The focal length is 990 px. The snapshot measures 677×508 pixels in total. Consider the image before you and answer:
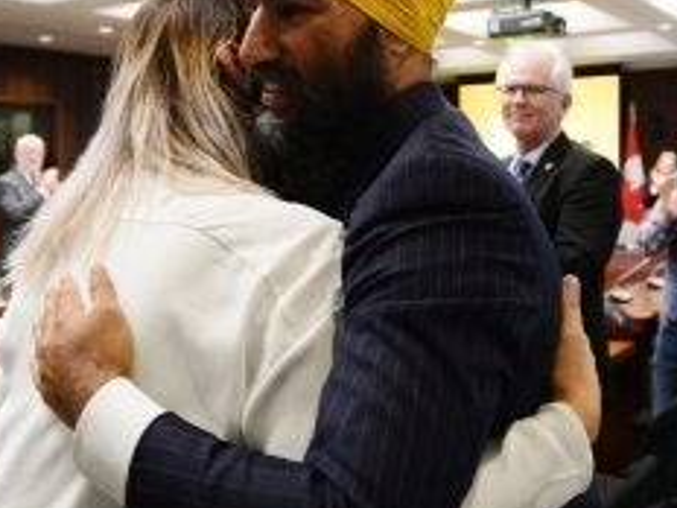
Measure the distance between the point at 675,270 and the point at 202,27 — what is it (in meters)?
3.05

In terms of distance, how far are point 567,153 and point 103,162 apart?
2.16 meters

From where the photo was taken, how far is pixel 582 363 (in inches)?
36.3

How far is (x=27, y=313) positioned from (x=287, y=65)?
1.02 ft

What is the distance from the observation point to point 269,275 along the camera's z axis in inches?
30.4

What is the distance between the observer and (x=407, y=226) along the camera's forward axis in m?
0.73

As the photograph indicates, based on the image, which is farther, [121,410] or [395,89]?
[395,89]

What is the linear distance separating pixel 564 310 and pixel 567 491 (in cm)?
18

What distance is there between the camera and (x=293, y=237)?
2.59 feet

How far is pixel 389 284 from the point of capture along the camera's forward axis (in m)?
0.71

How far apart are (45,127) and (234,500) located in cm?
1066

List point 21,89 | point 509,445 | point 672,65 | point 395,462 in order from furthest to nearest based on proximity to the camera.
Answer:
point 672,65 → point 21,89 → point 509,445 → point 395,462

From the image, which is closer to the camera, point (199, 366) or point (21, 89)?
point (199, 366)

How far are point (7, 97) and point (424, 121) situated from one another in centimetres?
1003

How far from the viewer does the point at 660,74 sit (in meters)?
12.8

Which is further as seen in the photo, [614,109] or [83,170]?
[614,109]

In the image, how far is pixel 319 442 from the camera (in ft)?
2.22

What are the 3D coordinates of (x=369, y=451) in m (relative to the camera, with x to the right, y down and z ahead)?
(0.02, 0.13, 0.66)

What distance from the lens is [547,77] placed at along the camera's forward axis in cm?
288

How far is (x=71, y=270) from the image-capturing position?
826 millimetres

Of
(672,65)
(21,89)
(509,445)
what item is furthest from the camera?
(672,65)

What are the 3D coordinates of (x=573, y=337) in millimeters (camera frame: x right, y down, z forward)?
(224, 79, 939)

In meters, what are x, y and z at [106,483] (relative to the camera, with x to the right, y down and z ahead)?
(-0.17, 0.16, 0.70)
